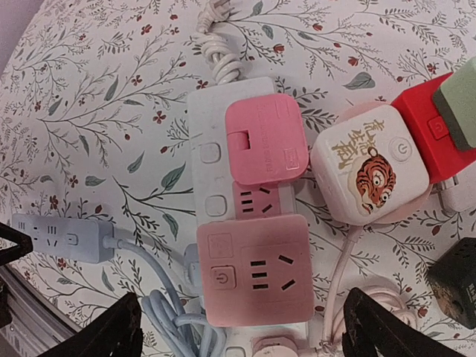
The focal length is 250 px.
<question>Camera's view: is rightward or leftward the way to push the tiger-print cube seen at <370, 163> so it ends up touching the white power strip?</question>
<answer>leftward</answer>
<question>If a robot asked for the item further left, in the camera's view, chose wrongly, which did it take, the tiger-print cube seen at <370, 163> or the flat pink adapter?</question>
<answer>the tiger-print cube</answer>
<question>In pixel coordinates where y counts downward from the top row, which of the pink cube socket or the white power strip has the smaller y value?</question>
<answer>the white power strip</answer>
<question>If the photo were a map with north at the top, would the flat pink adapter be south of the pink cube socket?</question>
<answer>no</answer>
